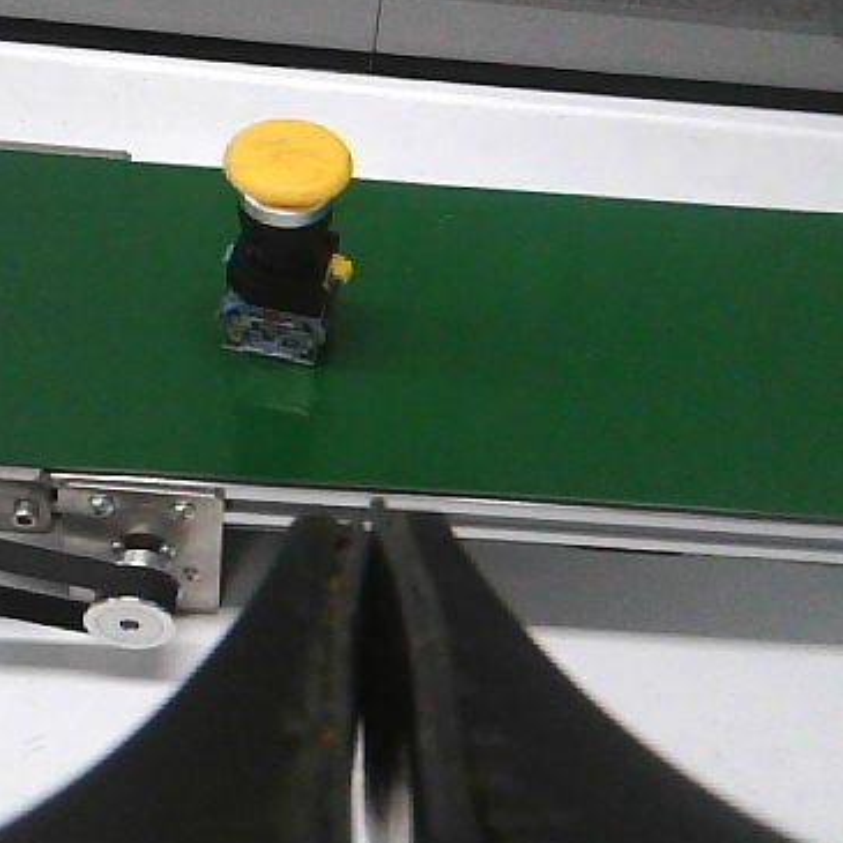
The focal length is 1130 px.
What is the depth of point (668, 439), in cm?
36.4
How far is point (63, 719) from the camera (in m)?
0.355
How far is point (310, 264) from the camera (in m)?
0.344
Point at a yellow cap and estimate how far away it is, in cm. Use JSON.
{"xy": [289, 165], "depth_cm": 32.4}
